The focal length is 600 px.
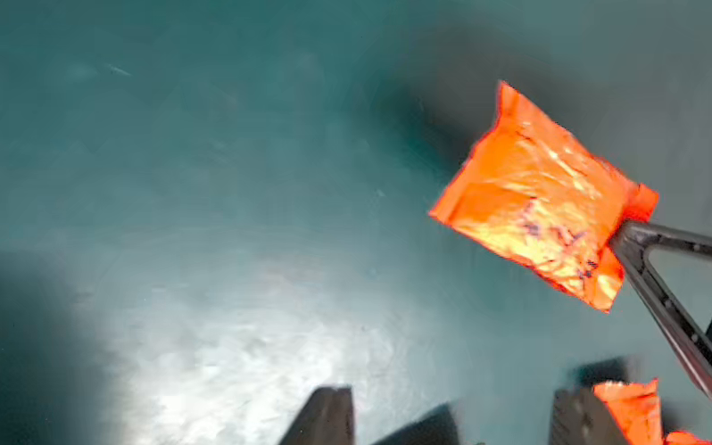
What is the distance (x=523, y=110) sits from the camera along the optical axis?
0.217m

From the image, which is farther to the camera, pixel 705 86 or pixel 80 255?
pixel 705 86

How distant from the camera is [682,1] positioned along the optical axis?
1.029 ft

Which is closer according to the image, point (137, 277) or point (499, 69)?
point (137, 277)

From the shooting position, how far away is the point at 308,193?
0.241 metres

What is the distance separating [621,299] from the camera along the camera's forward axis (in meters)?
0.338

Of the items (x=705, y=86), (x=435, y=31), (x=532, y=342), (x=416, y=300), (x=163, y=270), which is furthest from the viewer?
(x=705, y=86)

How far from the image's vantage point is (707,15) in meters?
0.326

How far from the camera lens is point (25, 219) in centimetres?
20.4

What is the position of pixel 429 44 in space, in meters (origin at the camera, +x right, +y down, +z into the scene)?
(0.031, -0.072, 0.248)

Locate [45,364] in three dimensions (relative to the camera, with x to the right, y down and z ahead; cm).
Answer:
(-9.3, 3.8, 21.7)

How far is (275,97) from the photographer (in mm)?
226

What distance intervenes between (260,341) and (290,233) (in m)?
0.039

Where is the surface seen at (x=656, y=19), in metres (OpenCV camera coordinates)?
(0.171, -0.106, 0.307)

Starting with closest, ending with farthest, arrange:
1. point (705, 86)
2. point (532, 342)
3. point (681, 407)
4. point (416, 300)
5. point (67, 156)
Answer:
point (67, 156)
point (416, 300)
point (532, 342)
point (705, 86)
point (681, 407)

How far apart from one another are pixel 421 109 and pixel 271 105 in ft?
0.213

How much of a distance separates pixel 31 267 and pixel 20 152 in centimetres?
3.3

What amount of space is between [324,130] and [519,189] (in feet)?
0.257

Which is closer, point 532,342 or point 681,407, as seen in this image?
point 532,342

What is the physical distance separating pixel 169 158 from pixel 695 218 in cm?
31.0

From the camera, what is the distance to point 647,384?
34.1 cm

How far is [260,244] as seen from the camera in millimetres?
238

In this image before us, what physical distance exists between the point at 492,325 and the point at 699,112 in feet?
0.604
